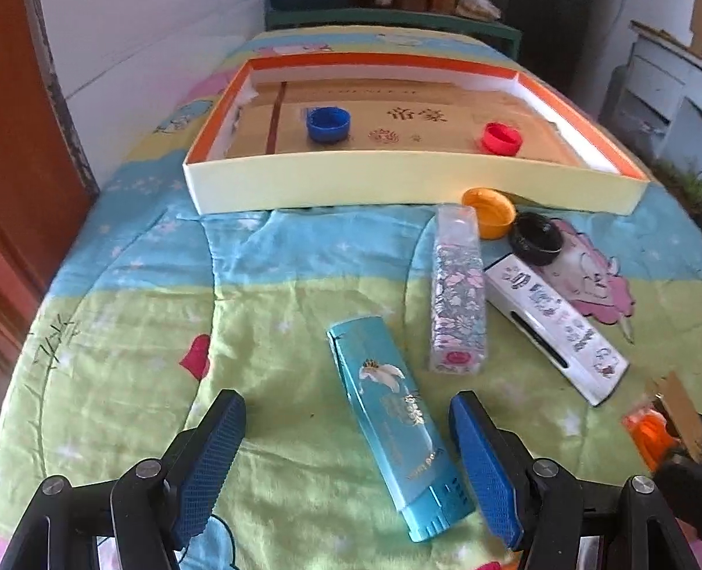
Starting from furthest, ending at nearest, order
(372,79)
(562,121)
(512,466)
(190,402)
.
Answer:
(372,79), (562,121), (190,402), (512,466)

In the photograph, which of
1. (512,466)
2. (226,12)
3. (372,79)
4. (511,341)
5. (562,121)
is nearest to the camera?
(512,466)

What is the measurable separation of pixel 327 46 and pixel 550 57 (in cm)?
201.2

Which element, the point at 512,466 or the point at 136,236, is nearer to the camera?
the point at 512,466

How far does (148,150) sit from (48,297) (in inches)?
5.80

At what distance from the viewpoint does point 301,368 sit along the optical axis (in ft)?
0.42

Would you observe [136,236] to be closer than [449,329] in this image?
No

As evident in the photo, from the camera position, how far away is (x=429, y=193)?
189 millimetres

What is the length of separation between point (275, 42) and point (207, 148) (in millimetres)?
475

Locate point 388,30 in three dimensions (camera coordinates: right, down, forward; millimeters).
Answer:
(78, -535, 611)

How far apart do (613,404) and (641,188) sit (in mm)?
171

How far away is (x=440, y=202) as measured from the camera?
0.19 m

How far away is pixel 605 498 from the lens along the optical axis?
2.32 inches

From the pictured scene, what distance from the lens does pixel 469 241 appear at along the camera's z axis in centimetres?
15.2

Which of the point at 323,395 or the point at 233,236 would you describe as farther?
the point at 233,236

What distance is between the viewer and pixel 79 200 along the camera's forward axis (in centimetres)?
18.7

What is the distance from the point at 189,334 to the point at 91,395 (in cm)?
5.2

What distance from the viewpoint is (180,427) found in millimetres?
111

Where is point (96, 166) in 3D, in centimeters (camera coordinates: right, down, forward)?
(-18.4, -8.8, 20.2)

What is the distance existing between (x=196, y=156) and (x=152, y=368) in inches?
4.53

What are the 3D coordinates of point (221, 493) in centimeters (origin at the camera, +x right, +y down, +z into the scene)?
(-4.3, 6.8, 9.7)

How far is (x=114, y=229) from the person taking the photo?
0.593ft

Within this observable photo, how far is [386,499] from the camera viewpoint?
9.9 cm
